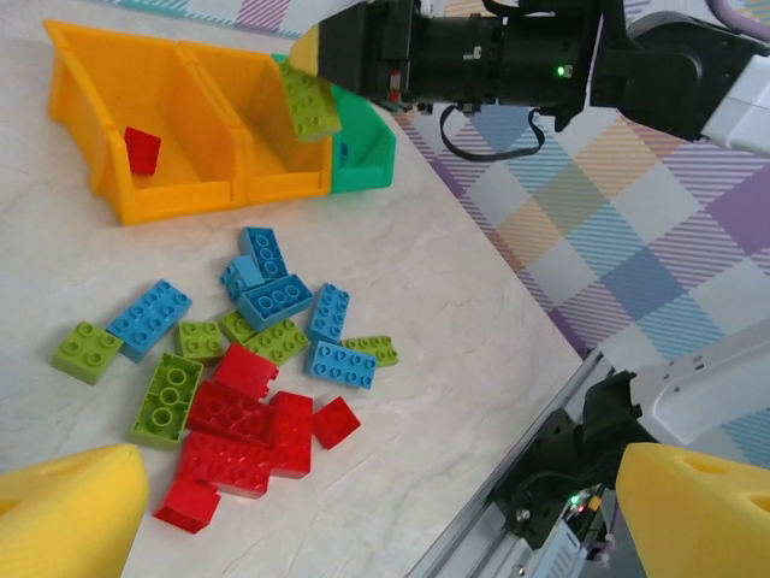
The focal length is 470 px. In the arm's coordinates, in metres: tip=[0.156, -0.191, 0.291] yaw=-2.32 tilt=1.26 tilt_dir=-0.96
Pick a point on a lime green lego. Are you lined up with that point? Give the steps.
Lime green lego: at (84, 355)
Going straight down, the gripper lands: below the picture
Gap right in the picture ≈ -0.073 m
Gap up in the picture ≈ 0.146 m
Picture right, in the arm's axes = (cos(yaw), sin(yaw)) = (cos(-2.32), sin(-2.32)) = (-0.681, -0.732)
Picture up, in the arm's axes = (-sin(yaw), cos(yaw)) = (0.732, -0.681)
Move = gap right × picture right + gap up × picture up = -0.073 × (-0.681, -0.732) + 0.146 × (0.732, -0.681) = (0.157, -0.046) m
New position = tip + move = (0.156, -0.191) + (0.157, -0.046) = (0.313, -0.237) m
Length of the move = √(0.157² + (-0.046)²) = 0.164 m
Lined up (within 0.02 m)? 0.164 ≥ 0.02, so no
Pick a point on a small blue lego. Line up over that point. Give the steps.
Small blue lego: at (159, 310)
Going straight down, the gripper lands: below the picture
Gap right in the picture ≈ -0.040 m
Gap up in the picture ≈ 0.202 m
Picture right, in the arm's axes = (cos(yaw), sin(yaw)) = (cos(-2.32), sin(-2.32)) = (-0.681, -0.732)
Picture up, in the arm's axes = (-sin(yaw), cos(yaw)) = (0.732, -0.681)
Move = gap right × picture right + gap up × picture up = -0.040 × (-0.681, -0.732) + 0.202 × (0.732, -0.681) = (0.175, -0.108) m
New position = tip + move = (0.156, -0.191) + (0.175, -0.108) = (0.331, -0.299) m
Length of the move = √(0.175² + (-0.108)²) = 0.206 m
Lined up to begin with (within 0.02 m)? 0.206 ≥ 0.02, so no
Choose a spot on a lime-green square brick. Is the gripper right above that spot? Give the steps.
Lime-green square brick: at (284, 340)
Going straight down, the gripper lands: below the picture
Gap right in the picture ≈ 0.070 m
Gap up in the picture ≈ 0.222 m
Picture right, in the arm's axes = (cos(yaw), sin(yaw)) = (cos(-2.32), sin(-2.32)) = (-0.681, -0.732)
Picture up, in the arm's axes = (-sin(yaw), cos(yaw)) = (0.732, -0.681)
Move = gap right × picture right + gap up × picture up = 0.070 × (-0.681, -0.732) + 0.222 × (0.732, -0.681) = (0.115, -0.202) m
New position = tip + move = (0.156, -0.191) + (0.115, -0.202) = (0.271, -0.393) m
Length of the move = √(0.115² + (-0.202)²) = 0.232 m
Lined up (within 0.02 m)? 0.232 ≥ 0.02, so no
